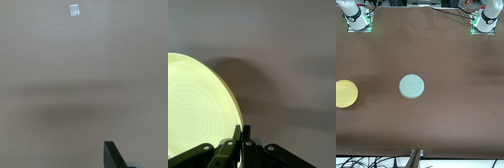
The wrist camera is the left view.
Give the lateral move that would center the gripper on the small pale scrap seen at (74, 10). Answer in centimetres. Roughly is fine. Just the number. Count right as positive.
5
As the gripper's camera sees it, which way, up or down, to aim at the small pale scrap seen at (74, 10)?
up
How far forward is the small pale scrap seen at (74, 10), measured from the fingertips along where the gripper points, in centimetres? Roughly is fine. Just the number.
36
